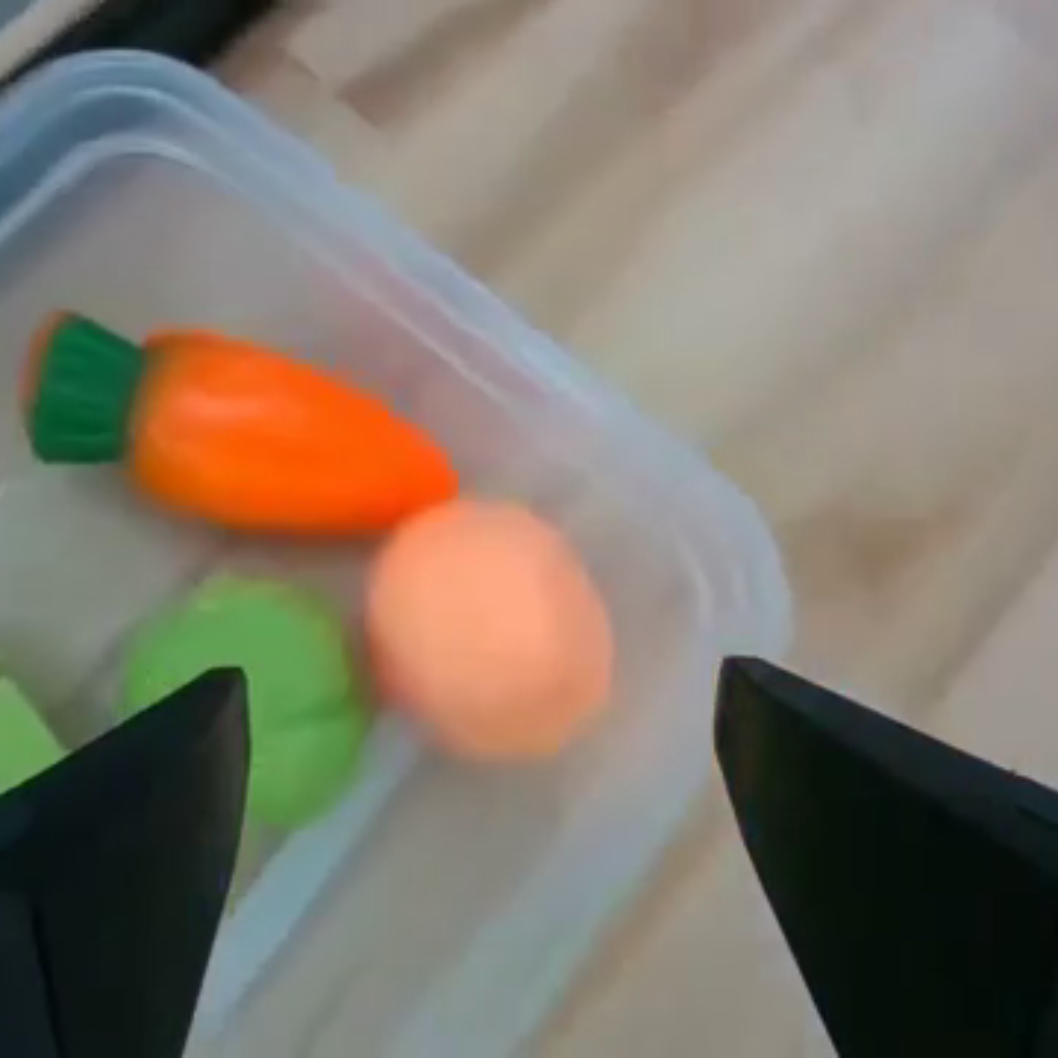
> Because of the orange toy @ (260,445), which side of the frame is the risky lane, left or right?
Left
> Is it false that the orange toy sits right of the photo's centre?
Yes
